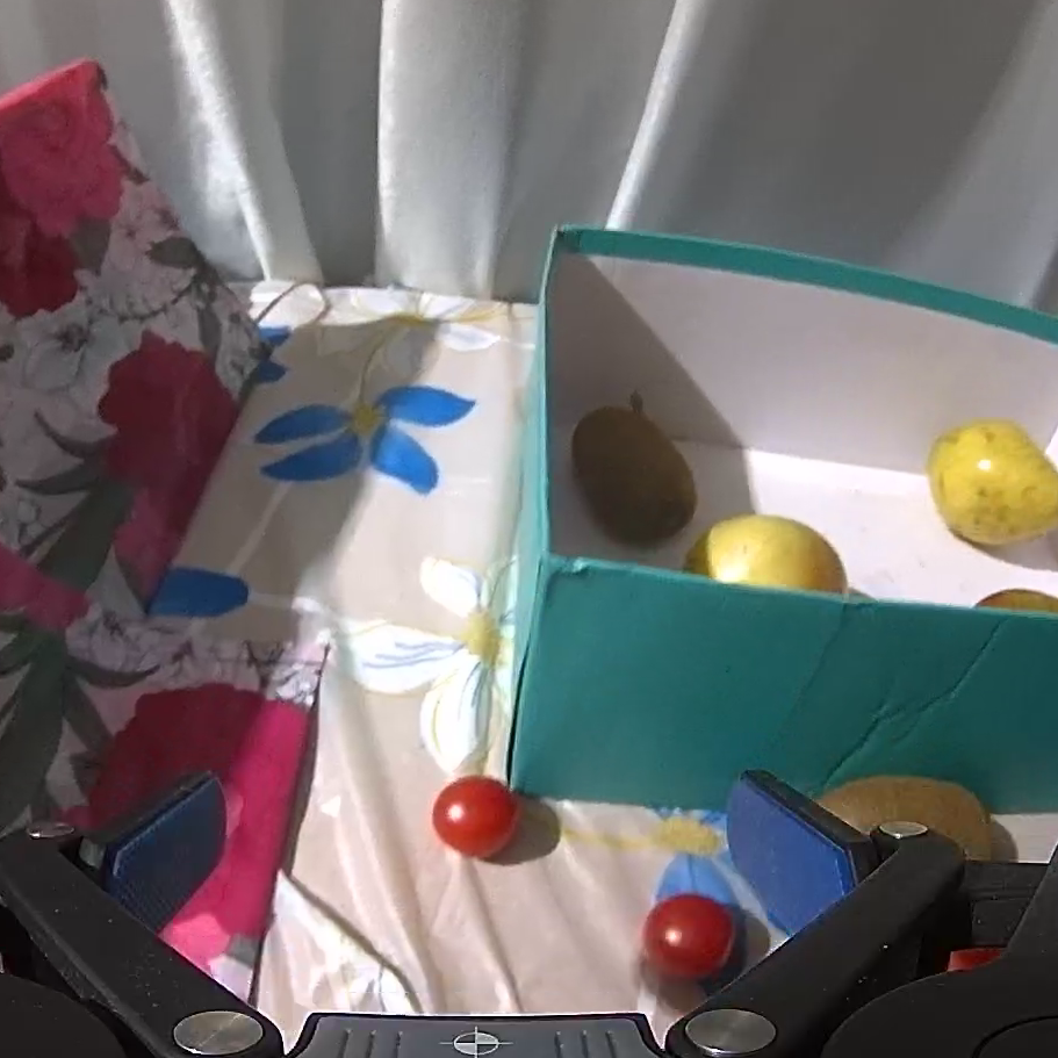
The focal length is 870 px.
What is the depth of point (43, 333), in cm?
30.4
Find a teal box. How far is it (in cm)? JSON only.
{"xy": [803, 382], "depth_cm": 38.7}
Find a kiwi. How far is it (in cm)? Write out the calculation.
Pixel: (634, 482)
Opposite edges: (584, 497), (678, 450)
Size in pixels = √((678 − 584)² + (497 − 450)²) = 105 px
Real size ≈ 4.6 cm
Distance from the camera = focal length × real size ÷ size in pixels = 870 × 4.6 ÷ 105 = 38.1 cm
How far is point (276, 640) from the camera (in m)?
0.320
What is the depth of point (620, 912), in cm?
25.3
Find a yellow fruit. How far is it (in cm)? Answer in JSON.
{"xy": [995, 488], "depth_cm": 35.8}
